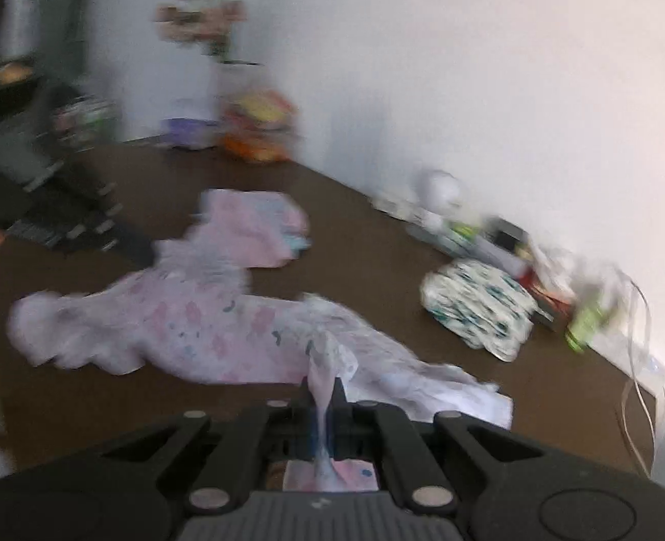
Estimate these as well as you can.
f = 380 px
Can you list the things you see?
I see a few patterned cloths on a dark brown table, a cluster of small items and a white cable by the wall, some flowers and a colorful package at the back, and black gripper parts.
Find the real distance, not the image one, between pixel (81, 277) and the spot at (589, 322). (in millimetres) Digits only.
777
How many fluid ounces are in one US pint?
There are 16 US fluid ounces in one US pint.
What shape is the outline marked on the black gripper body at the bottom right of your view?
An oval
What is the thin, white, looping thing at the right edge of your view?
A cable
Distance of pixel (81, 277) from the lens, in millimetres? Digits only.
465
